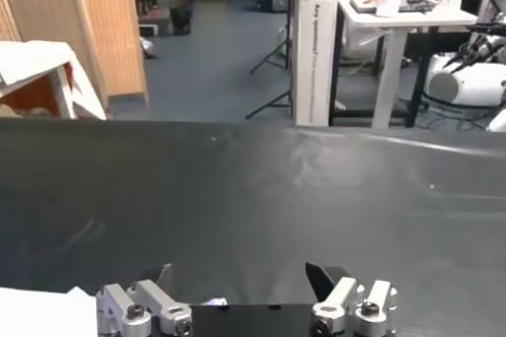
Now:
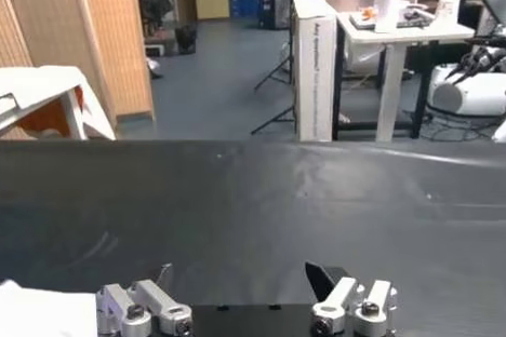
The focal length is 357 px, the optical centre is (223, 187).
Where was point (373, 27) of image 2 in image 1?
[374, 10]
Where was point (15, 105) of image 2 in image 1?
[0, 80]
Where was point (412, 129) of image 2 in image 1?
[408, 117]
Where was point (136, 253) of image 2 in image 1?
[124, 239]
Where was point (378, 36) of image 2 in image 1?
[379, 20]
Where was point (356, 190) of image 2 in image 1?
[356, 178]
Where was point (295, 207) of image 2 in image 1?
[293, 195]
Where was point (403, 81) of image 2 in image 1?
[402, 68]
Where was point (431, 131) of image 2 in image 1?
[427, 120]
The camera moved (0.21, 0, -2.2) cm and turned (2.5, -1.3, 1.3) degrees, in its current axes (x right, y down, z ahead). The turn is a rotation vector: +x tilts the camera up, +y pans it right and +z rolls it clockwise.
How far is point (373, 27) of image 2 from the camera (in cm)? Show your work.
In image 1: (374, 10)
Lens distortion: small
Without the rotation = (374, 10) rotated by (-2.5, 1.3, -1.3) degrees = (377, 24)
Disparity in x = 377 - 373 = 4 px, too small to triangulate
Estimated depth ≈ 120.8 cm
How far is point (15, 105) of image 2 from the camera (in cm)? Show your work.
In image 1: (0, 80)
Lens distortion: small
Without the rotation = (0, 80) rotated by (-2.5, 1.3, -1.3) degrees = (11, 103)
Disparity in x = 11 - 15 = -4 px, too small to triangulate
Estimated depth ≈ 96.0 cm
